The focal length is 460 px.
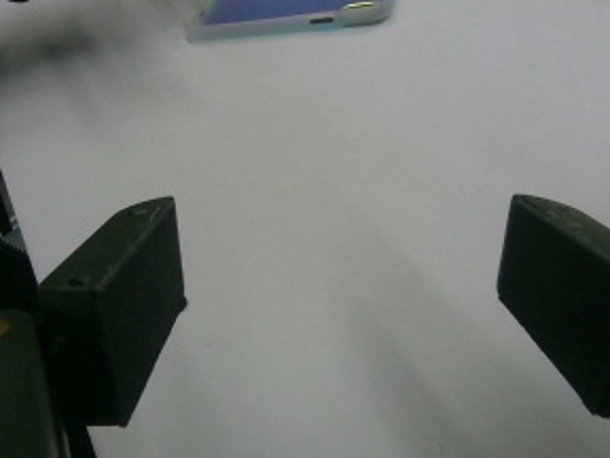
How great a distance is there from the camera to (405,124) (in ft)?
0.757

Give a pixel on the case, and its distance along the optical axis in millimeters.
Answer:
[289, 5], 322 millimeters

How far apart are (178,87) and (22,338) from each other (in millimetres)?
259

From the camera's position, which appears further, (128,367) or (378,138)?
(378,138)

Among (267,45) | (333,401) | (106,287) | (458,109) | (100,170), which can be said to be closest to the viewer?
(106,287)

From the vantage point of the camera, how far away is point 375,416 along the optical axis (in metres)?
0.155

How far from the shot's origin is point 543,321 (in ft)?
0.295

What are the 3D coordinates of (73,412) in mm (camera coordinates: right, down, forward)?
(-36, 28, 71)

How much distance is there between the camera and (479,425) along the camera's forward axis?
146 mm

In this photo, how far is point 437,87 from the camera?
24.0cm

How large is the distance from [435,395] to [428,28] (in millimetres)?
212

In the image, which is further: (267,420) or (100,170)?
(100,170)

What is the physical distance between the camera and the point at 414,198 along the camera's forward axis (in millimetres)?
203

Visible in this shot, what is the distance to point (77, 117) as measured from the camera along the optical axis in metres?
0.307

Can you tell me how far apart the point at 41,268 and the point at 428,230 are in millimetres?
193

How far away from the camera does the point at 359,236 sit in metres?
0.199

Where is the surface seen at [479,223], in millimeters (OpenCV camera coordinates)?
(72, -2, 188)

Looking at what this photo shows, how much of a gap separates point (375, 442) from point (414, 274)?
64mm
